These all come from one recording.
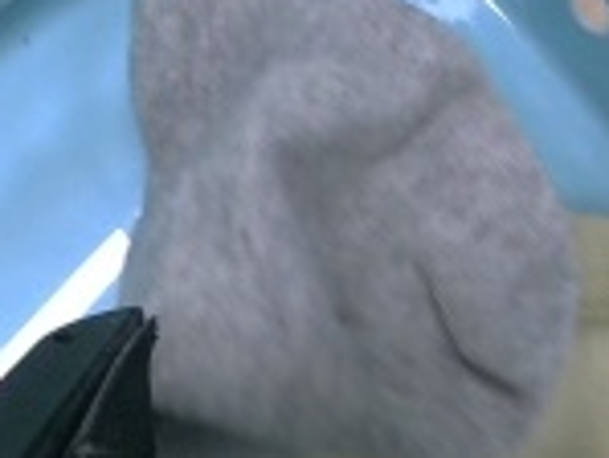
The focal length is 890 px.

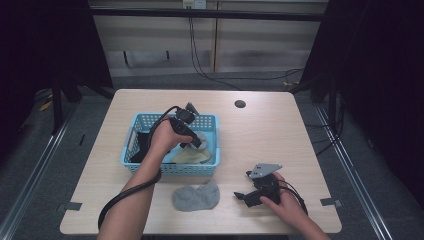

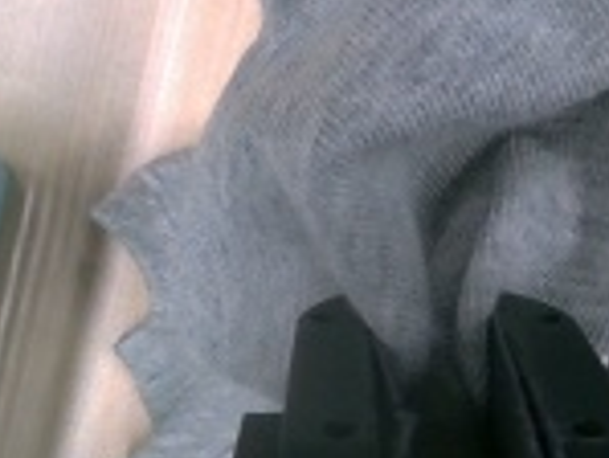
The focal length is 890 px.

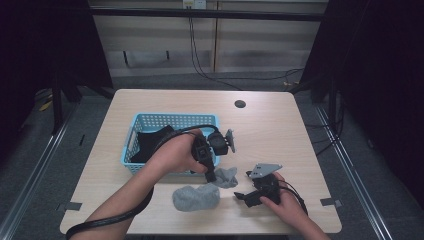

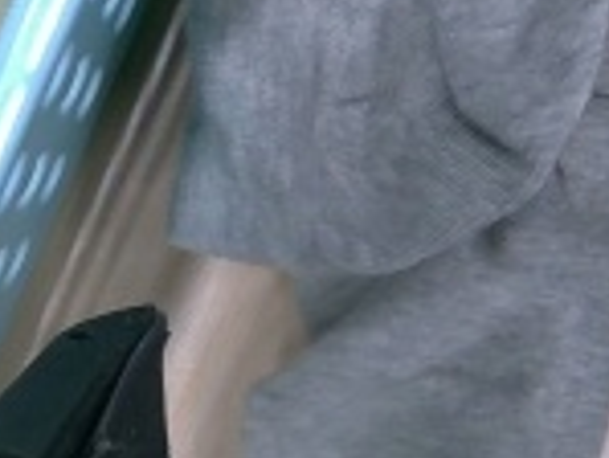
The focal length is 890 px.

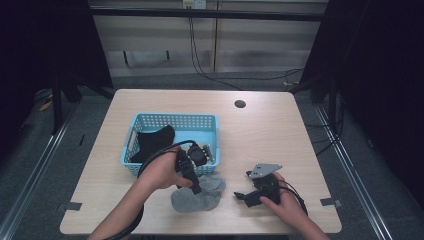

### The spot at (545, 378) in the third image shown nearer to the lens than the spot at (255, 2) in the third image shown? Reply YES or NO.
YES

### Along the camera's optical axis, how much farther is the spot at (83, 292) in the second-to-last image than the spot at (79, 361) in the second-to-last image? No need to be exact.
roughly 82 mm

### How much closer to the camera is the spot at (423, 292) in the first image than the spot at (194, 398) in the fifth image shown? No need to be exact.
35 mm

